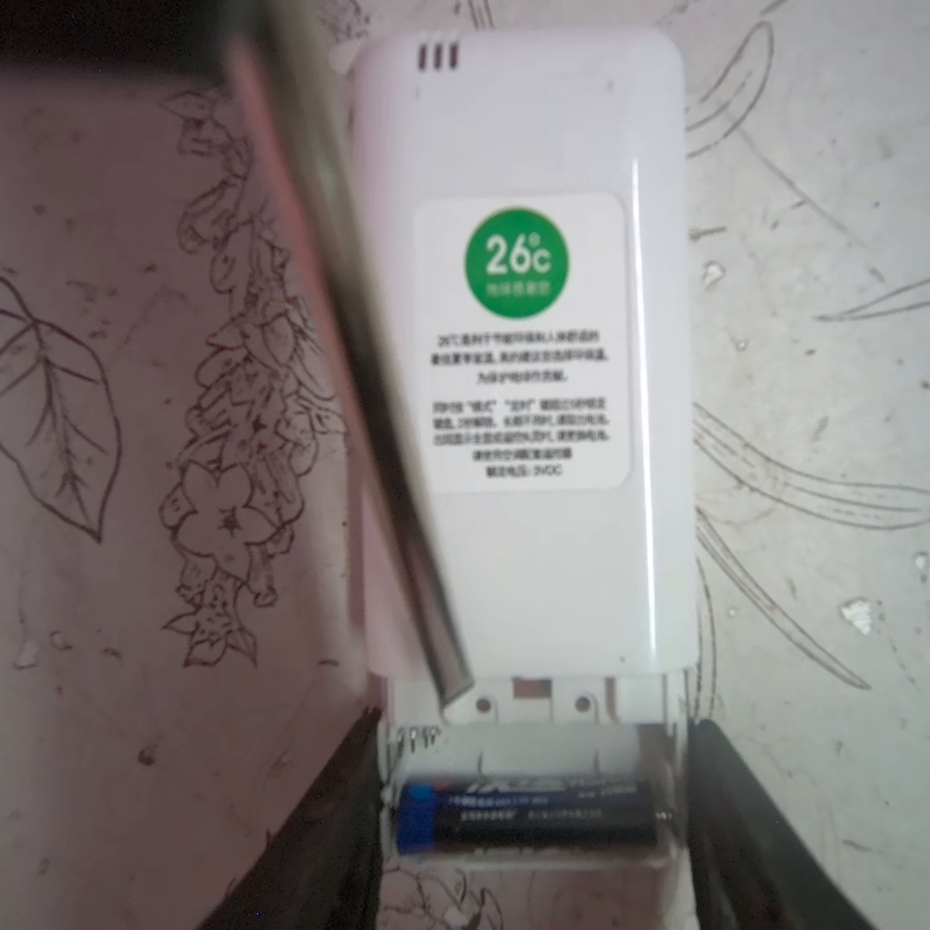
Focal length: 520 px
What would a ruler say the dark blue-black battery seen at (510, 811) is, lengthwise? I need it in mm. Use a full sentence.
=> In the real world, the longest dimension of the dark blue-black battery seen at (510, 811) is about 43 millimetres.
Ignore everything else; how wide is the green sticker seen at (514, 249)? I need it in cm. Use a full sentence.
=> In reality, the green sticker seen at (514, 249) is 1.5 centimetres wide.
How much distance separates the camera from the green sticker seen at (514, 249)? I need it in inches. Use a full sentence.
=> The green sticker seen at (514, 249) has a depth from the camera of 3.1 inches.
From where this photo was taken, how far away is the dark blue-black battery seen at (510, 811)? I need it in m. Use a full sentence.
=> The range from the camera to the dark blue-black battery seen at (510, 811) is 0.086 metres.
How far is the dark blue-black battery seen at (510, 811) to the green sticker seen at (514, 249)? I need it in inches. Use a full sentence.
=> As the crow flies, the dark blue-black battery seen at (510, 811) to the green sticker seen at (514, 249) is 3.3 inches.
